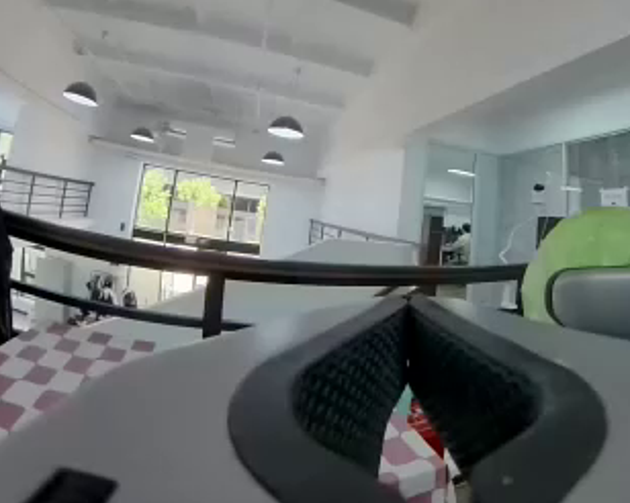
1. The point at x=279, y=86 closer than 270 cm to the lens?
No.
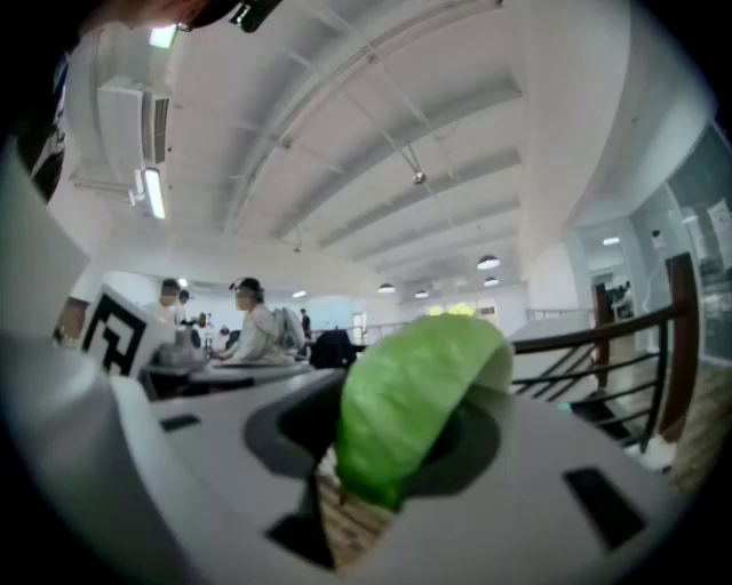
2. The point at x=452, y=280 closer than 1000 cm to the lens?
Yes.
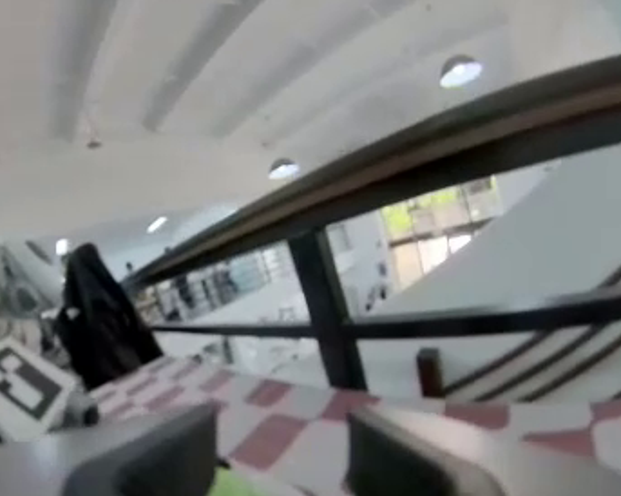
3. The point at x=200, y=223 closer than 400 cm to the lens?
No.
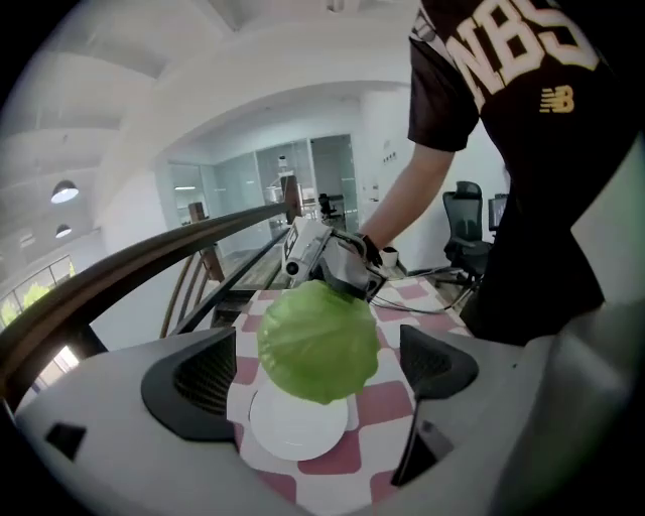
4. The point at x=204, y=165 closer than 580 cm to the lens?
Yes.
